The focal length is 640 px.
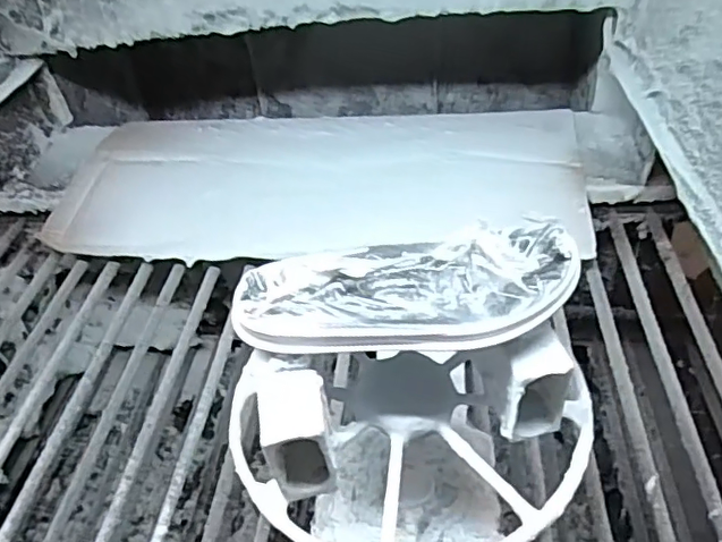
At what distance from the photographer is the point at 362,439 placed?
69.5 cm

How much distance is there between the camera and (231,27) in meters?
1.318

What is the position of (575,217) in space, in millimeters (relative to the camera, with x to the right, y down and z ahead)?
(364, -92, 1081)

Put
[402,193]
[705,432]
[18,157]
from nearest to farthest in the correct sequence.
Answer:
[402,193], [705,432], [18,157]

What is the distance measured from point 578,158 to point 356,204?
45.3cm

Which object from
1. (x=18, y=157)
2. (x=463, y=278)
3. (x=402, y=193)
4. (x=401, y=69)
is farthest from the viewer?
(x=401, y=69)

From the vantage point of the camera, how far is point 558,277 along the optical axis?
1.368 feet

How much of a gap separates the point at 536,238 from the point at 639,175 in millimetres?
824

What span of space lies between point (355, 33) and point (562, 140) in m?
0.753

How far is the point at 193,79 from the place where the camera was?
6.197 ft

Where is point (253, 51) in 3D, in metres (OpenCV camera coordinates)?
(-0.303, -0.618, 1.791)

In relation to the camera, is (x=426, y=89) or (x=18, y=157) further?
(x=426, y=89)

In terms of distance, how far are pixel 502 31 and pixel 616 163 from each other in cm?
70.0

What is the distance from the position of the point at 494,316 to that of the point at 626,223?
86.9cm

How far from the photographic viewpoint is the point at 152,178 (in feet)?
4.290

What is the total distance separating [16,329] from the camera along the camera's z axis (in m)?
1.236

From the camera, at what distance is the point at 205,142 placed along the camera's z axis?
4.584 feet

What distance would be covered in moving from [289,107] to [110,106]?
20.17 inches

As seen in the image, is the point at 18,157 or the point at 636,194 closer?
the point at 636,194

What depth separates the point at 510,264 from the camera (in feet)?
1.392

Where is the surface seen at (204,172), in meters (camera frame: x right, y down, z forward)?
(-0.317, -0.198, 1.287)

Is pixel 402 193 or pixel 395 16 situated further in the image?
pixel 395 16

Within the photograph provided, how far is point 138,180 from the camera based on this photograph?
1.313m
